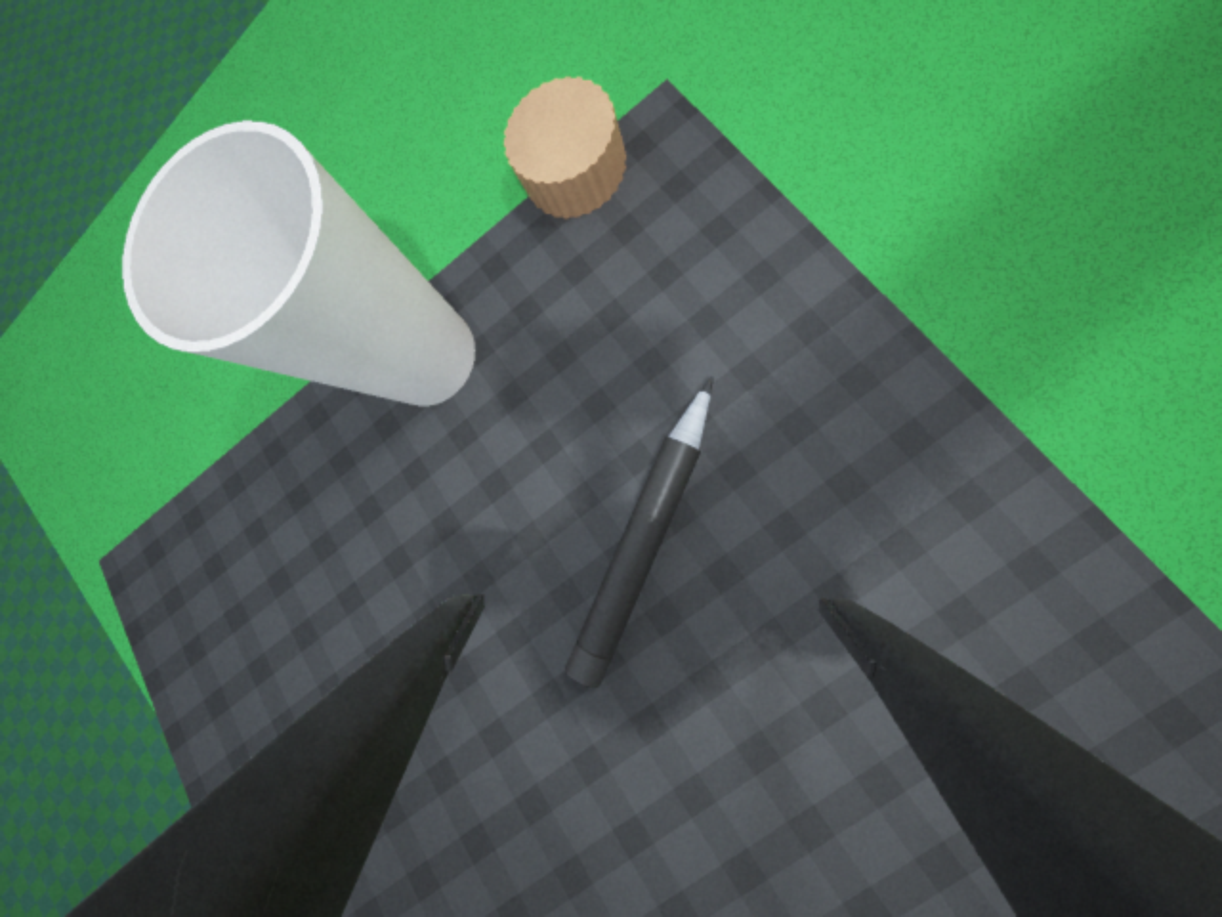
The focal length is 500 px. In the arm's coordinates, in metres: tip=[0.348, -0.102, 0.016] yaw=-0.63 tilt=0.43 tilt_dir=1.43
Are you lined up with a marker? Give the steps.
Marker: pixel (638, 547)
Where the gripper would land: (673, 581)
Error right in the image ≈ -0.012 m
Error up in the image ≈ 0.015 m
Image right, in the arm's axes = (cos(yaw), sin(yaw)) = (cos(-0.63), sin(-0.63)) = (0.808, -0.589)
Image up, in the arm's axes = (-sin(yaw), cos(yaw)) = (0.589, 0.808)
Move = error right * image right + error up * image up = -0.012 * (0.808, -0.589) + 0.015 * (0.589, 0.808) = (-0.001, 0.019) m
Target = tip + move = (0.348, -0.102) + (-0.001, 0.019) = (0.347, -0.083) m
Distance to move = sqrt((-0.001)^2 + 0.019^2) = 0.019 m
Lined up (within 0.02 m)? 0.019 < 0.02, so yes
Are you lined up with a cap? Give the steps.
Cap: pixel (566, 148)
Where the gripper would land: (673, 581)
Error right in the image ≈ -0.043 m
Error up in the image ≈ 0.195 m
Image right, in the arm's axes = (cos(yaw), sin(yaw)) = (cos(-0.63), sin(-0.63)) = (0.808, -0.589)
Image up, in the arm's axes = (-sin(yaw), cos(yaw)) = (0.589, 0.808)
Move = error right * image right + error up * image up = -0.043 * (0.808, -0.589) + 0.195 * (0.589, 0.808) = (0.080, 0.183) m
Target = tip + move = (0.348, -0.102) + (0.080, 0.183) = (0.428, 0.081) m
Distance to move = sqrt(0.080^2 + 0.183^2) = 0.200 m
Lined up (within 0.02 m)? 0.200 >= 0.02, so no
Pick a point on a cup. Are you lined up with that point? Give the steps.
Cup: pixel (251, 247)
Where the gripper would land: (673, 581)
Error right in the image ≈ -0.150 m
Error up in the image ≈ 0.128 m
Image right, in the arm's axes = (cos(yaw), sin(yaw)) = (cos(-0.63), sin(-0.63)) = (0.808, -0.589)
Image up, in the arm's axes = (-sin(yaw), cos(yaw)) = (0.589, 0.808)
Move = error right * image right + error up * image up = -0.150 * (0.808, -0.589) + 0.128 * (0.589, 0.808) = (-0.046, 0.192) m
Target = tip + move = (0.348, -0.102) + (-0.046, 0.192) = (0.302, 0.090) m
Distance to move = sqrt((-0.046)^2 + 0.192^2) = 0.197 m
Lined up (within 0.02 m)? 0.197 >= 0.02, so no
